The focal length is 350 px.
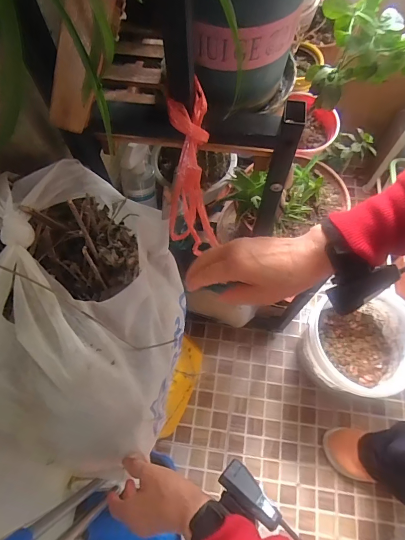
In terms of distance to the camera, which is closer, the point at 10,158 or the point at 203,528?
the point at 203,528

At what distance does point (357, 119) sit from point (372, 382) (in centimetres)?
86.4

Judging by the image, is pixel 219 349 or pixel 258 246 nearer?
pixel 258 246

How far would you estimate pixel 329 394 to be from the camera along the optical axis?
3.714ft

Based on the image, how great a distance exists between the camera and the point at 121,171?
2.154 feet

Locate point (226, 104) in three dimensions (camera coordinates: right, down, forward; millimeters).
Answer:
(29, -201, 419)

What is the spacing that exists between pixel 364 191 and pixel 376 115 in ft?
0.957

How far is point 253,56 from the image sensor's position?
35.8 cm

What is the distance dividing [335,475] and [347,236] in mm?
985

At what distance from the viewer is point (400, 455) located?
2.469ft

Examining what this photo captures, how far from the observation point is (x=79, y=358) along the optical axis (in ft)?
1.084

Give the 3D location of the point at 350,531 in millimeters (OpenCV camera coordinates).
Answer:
(400, 704, 1004)

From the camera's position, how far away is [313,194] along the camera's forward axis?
648mm

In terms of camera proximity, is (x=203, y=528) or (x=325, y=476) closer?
(x=203, y=528)

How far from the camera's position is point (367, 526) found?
1009mm

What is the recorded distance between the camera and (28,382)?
0.360 meters

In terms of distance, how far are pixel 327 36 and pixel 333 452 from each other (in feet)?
3.564

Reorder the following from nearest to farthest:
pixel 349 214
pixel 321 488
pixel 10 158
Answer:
pixel 349 214
pixel 10 158
pixel 321 488

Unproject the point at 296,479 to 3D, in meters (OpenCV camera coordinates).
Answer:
(0.268, 0.597, 1.052)

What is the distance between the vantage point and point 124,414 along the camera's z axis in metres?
0.365

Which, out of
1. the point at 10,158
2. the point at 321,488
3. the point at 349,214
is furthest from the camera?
the point at 321,488

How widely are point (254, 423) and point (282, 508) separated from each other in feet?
0.730

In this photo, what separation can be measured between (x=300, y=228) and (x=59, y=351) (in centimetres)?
47.2
